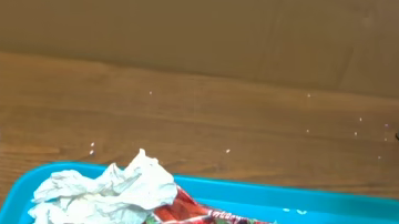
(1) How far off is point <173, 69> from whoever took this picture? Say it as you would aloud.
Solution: Sixty-two centimetres
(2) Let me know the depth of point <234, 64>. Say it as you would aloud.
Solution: Sixty-three centimetres
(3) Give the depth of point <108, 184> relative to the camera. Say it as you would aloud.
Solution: Twenty-eight centimetres
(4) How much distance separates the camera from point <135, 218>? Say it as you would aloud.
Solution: Twenty-eight centimetres
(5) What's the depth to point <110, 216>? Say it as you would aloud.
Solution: Twenty-seven centimetres
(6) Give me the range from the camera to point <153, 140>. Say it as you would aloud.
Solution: Forty-three centimetres
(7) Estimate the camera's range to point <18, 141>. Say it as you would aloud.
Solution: Thirty-seven centimetres
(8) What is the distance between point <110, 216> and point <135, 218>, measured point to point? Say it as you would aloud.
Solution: Two centimetres
